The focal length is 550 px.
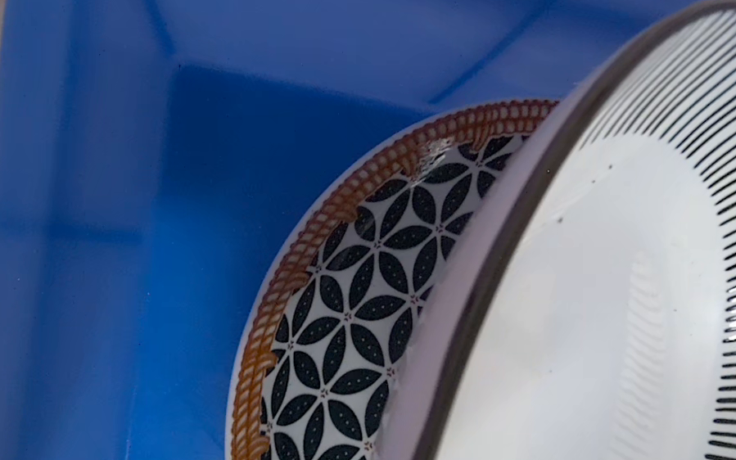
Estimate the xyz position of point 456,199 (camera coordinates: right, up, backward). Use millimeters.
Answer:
(28, 9, -178)

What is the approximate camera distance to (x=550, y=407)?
0.15 metres

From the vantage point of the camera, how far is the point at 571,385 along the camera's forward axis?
0.503 ft

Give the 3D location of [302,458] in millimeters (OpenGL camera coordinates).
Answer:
(-21, -68, -169)

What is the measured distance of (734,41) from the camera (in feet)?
0.43

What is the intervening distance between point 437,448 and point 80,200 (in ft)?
0.30

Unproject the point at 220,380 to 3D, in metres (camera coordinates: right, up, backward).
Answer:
(-0.054, -0.052, -0.197)

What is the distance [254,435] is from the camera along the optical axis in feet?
0.53

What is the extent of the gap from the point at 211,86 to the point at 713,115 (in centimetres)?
15.6

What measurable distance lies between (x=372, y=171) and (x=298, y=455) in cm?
8.6

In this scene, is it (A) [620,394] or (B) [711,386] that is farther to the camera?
(B) [711,386]

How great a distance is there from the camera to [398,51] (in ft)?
0.54

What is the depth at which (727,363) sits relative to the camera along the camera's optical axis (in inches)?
7.49

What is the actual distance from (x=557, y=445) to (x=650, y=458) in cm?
4.9

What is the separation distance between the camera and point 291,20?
15.5 cm

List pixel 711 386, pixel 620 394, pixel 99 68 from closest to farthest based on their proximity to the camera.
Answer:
1. pixel 99 68
2. pixel 620 394
3. pixel 711 386

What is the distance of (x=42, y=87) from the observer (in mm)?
104

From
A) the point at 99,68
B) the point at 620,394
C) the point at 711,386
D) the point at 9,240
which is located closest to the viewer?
the point at 9,240

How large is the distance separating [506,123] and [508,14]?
40mm

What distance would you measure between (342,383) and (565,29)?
11.4cm

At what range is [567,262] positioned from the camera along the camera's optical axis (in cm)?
14.5

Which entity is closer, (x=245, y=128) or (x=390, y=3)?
(x=390, y=3)

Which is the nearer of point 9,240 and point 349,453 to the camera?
point 9,240
